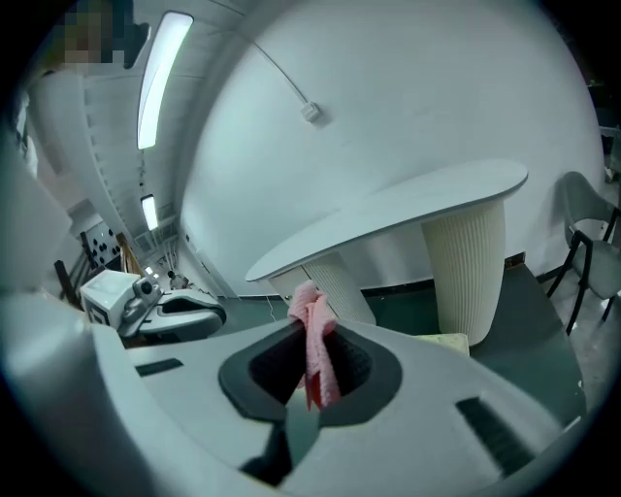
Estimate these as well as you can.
[INFO] pixel 223,220 depth (from camera): 165.6cm
[INFO] camera depth of pixel 377,118: 56.0cm
[INFO] lens-to-pixel 442,193 distance: 29.0cm
[INFO] far object pixel 304,223 vs pixel 240,274: Pixel 240,274
[INFO] spatial distance pixel 240,274 to pixel 301,206: 178.0cm
[INFO] pixel 301,206 camera depth: 104.1cm
[INFO] depth at pixel 217,244: 208.5cm
